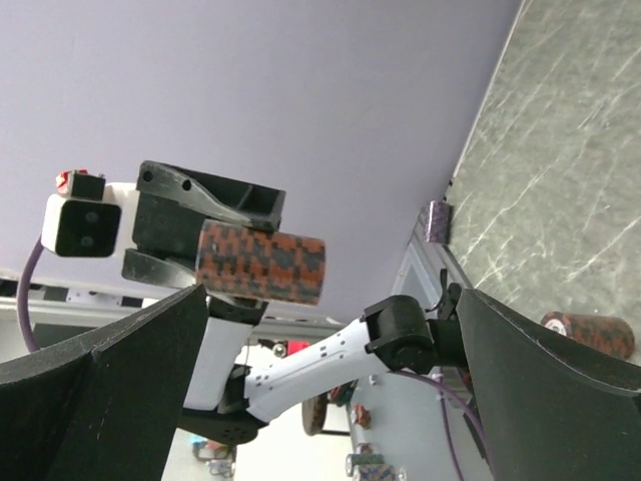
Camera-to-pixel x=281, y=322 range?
~85.1cm
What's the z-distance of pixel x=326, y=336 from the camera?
~89.2cm
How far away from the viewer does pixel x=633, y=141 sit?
~37.5cm
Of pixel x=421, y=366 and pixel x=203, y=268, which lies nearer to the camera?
Pixel x=203, y=268
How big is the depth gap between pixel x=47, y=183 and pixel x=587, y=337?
~39.4cm
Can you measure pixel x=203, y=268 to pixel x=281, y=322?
~64.1cm
